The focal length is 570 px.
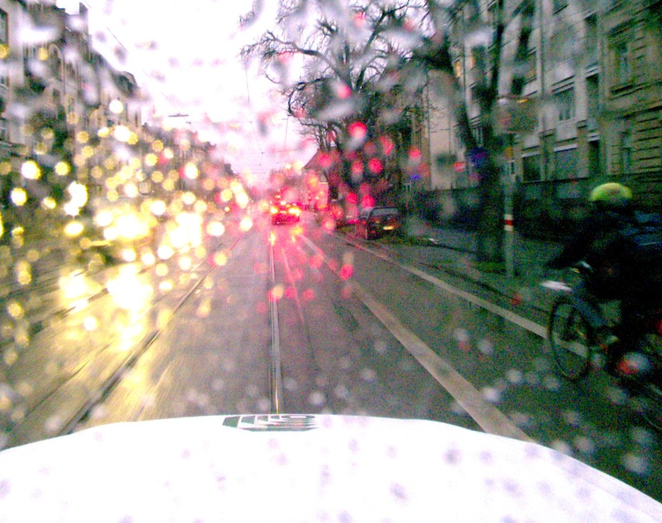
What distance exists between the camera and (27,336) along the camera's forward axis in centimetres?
650

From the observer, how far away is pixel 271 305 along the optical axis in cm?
853

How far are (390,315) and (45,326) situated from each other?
4.56 meters

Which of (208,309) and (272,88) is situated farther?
(272,88)

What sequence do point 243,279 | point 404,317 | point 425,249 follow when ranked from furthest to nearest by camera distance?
point 425,249 → point 243,279 → point 404,317

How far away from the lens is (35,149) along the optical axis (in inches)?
1547

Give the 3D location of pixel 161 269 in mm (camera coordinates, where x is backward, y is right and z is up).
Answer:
(-13405, -4177, -176)

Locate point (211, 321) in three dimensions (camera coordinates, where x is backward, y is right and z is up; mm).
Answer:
(-7355, -1601, -762)

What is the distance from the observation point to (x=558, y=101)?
30.3 m

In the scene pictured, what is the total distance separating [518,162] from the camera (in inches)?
1379

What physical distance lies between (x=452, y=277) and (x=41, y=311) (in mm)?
7660

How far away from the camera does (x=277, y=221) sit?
43.3m

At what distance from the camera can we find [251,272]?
12611 mm

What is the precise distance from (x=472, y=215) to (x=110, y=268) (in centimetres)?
1739

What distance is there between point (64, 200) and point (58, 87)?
56.9 ft

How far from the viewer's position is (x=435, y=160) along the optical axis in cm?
5460

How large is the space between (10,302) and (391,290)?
6.45 meters

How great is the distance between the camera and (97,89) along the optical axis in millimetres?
52935

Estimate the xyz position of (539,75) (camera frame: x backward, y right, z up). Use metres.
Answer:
(-31.80, 11.12, 10.15)

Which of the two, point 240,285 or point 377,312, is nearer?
point 377,312

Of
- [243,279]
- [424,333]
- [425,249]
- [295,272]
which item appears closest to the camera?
[424,333]

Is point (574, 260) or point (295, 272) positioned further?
point (295, 272)

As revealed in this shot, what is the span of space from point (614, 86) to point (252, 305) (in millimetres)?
22690
